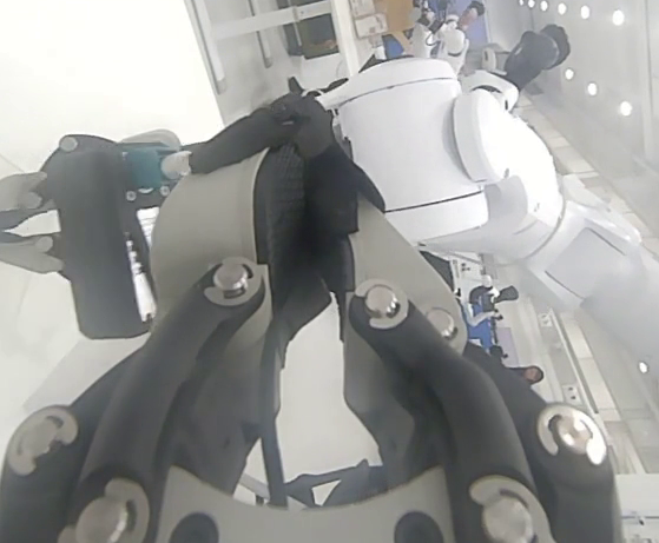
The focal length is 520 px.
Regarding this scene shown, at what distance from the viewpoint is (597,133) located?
6244 mm

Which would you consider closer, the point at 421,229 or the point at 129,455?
the point at 129,455

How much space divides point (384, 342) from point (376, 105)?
0.214 metres

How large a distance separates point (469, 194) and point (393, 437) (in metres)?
0.219

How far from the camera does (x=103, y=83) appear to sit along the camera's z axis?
446mm

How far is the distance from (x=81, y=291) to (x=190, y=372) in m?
0.120

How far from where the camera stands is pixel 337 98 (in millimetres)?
289

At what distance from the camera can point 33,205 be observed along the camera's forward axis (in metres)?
0.263

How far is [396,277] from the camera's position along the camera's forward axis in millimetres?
103

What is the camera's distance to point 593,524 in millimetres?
74

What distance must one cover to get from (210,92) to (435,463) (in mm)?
637

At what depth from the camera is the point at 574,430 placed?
8.0 centimetres

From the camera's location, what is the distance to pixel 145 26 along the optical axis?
0.511 m

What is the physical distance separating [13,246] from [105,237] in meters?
0.124

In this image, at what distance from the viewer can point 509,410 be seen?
0.084 m

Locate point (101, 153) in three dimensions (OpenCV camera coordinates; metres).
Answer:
(-0.078, -0.042, 0.173)

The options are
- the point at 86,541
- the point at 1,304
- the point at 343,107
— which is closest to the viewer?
the point at 86,541

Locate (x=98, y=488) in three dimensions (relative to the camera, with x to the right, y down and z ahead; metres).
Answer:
(-0.028, 0.025, 0.070)

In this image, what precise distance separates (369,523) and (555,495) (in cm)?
2.5

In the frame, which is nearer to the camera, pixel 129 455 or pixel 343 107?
pixel 129 455

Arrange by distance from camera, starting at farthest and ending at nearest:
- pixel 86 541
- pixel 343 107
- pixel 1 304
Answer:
pixel 1 304 > pixel 343 107 > pixel 86 541

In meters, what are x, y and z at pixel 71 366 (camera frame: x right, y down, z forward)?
(-0.196, 0.065, 0.416)
